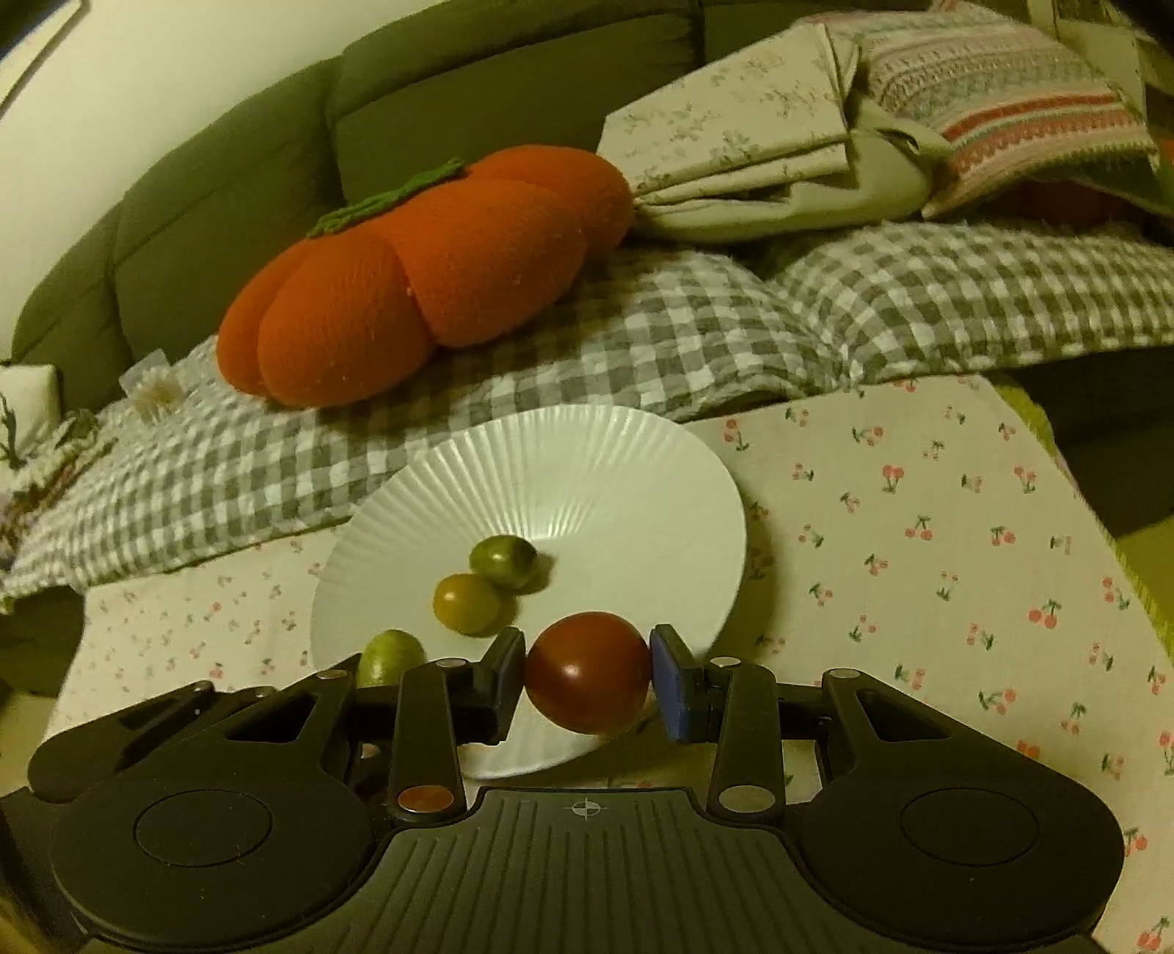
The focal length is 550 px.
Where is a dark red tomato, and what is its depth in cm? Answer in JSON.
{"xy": [588, 672], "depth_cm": 12.4}
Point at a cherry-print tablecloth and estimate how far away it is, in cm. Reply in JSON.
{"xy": [918, 529], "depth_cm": 23.1}
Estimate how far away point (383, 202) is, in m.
0.346
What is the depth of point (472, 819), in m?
0.054
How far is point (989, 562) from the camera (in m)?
0.203
